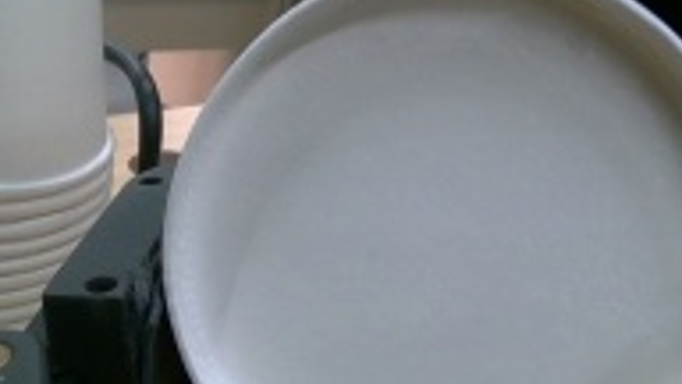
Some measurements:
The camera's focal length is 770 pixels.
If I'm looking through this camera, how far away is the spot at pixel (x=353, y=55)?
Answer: 8.4 centimetres
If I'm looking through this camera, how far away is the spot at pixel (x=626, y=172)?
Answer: 8.2 centimetres
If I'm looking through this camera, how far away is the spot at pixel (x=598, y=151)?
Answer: 8.3 centimetres
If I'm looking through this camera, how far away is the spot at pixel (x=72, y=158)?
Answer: 21.0 centimetres
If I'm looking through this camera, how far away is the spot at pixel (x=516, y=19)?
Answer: 8.2 centimetres
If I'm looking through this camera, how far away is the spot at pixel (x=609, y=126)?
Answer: 8.2 centimetres
